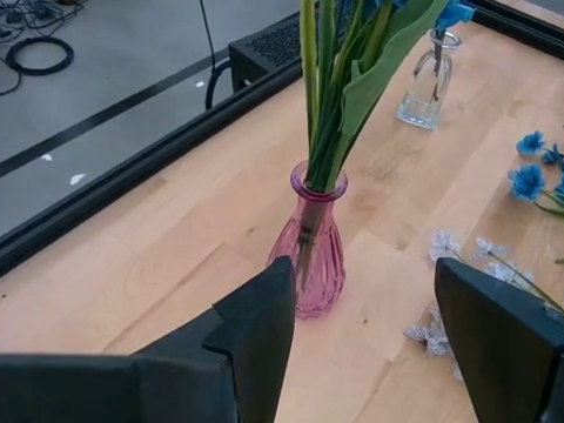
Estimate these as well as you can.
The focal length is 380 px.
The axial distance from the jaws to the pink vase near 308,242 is 135 millimeters.
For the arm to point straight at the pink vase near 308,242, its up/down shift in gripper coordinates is 48 millimeters down.
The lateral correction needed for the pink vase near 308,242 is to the left.
